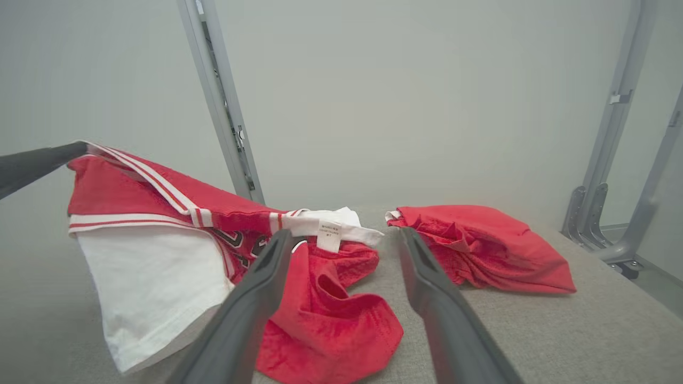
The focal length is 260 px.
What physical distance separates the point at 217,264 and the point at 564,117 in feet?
2.893

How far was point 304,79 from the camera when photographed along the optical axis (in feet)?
2.156

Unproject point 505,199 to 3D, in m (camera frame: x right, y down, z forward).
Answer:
(0.487, 0.021, 0.785)

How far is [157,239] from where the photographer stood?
0.234m

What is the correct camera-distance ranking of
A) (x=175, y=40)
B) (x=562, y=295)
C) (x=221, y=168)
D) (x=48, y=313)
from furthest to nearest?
1. (x=221, y=168)
2. (x=175, y=40)
3. (x=48, y=313)
4. (x=562, y=295)

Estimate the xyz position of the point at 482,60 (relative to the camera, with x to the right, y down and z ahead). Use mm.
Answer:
(344, -323, 637)

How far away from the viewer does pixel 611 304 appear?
0.780 feet

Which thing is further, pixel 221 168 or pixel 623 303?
pixel 221 168

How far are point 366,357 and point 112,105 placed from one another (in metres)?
0.833

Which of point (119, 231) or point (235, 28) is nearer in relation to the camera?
point (119, 231)

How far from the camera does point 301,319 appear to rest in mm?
202

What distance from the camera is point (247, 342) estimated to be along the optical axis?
0.212 feet

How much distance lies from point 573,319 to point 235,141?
745 millimetres

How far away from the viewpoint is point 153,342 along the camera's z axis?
203 millimetres

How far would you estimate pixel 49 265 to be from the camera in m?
0.400

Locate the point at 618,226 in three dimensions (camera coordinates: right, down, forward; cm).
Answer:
(84.3, 10.3, 77.3)

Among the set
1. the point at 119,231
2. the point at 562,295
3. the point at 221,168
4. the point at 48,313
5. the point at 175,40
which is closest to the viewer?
the point at 119,231

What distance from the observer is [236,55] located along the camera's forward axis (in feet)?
2.079

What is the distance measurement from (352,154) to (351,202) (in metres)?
0.149

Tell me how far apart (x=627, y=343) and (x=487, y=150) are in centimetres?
60.6

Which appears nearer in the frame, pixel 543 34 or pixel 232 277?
pixel 232 277

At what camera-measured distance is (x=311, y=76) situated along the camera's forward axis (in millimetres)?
654

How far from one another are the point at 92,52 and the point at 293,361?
0.832 meters
